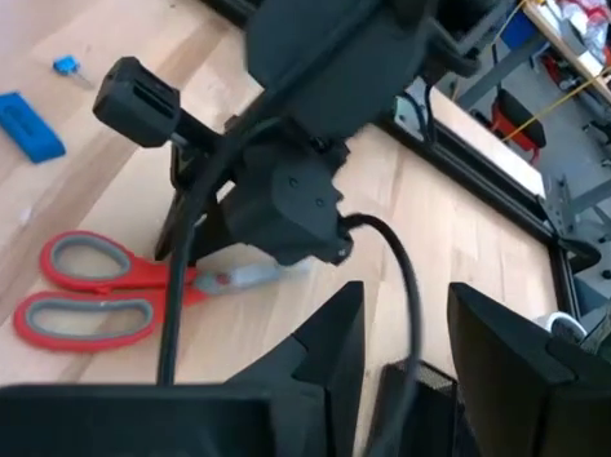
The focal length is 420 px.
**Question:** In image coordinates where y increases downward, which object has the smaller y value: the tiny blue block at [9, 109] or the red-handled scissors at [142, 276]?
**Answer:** The tiny blue block

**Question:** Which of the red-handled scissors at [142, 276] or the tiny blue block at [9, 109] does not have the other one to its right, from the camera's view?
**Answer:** The red-handled scissors

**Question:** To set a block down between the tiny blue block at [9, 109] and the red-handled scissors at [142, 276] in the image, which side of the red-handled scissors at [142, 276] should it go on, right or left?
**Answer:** Left

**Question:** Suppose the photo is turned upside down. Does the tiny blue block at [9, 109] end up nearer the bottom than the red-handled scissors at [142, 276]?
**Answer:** Yes

